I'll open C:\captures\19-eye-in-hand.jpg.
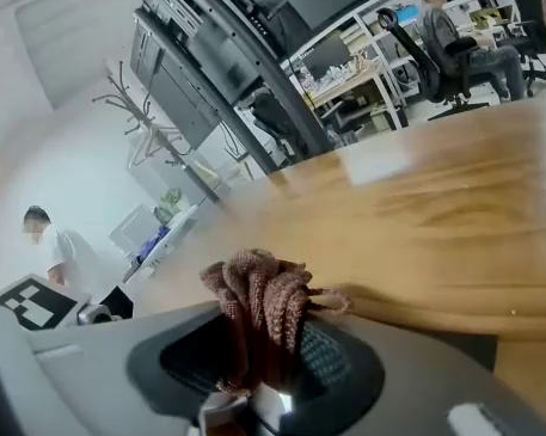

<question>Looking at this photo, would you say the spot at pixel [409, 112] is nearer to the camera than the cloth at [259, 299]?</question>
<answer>no</answer>
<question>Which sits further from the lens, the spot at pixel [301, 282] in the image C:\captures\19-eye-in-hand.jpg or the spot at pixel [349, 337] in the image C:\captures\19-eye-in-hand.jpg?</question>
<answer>the spot at pixel [301, 282] in the image C:\captures\19-eye-in-hand.jpg</answer>
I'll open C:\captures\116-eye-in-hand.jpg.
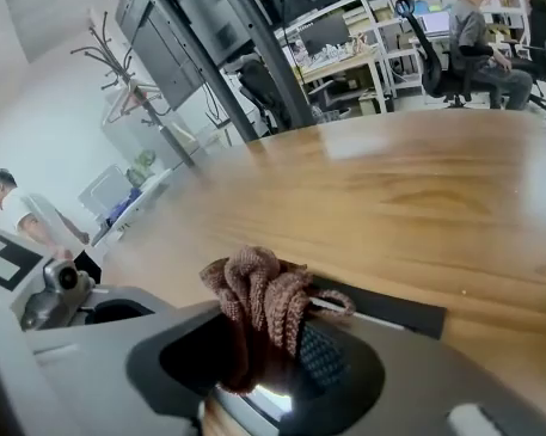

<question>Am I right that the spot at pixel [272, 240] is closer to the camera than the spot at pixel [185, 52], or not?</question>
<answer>yes</answer>
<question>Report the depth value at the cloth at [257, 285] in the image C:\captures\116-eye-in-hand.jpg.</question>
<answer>9 cm</answer>
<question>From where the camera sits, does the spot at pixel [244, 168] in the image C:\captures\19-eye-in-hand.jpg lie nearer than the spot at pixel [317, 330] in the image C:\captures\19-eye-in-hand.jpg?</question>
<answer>no</answer>
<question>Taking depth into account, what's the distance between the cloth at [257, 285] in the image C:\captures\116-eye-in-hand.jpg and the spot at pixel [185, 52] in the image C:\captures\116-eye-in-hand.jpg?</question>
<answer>83 cm</answer>
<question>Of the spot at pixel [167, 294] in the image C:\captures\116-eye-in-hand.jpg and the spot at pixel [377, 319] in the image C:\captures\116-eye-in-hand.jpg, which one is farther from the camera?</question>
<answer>the spot at pixel [167, 294] in the image C:\captures\116-eye-in-hand.jpg</answer>
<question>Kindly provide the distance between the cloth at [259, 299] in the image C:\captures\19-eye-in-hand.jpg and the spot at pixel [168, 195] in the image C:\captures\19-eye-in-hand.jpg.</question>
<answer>121 cm</answer>
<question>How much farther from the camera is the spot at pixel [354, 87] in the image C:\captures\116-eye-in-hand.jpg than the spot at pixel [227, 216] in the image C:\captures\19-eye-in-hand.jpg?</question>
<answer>185 cm</answer>
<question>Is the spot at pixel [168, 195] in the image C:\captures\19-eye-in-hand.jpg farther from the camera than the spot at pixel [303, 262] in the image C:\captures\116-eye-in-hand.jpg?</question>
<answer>yes</answer>
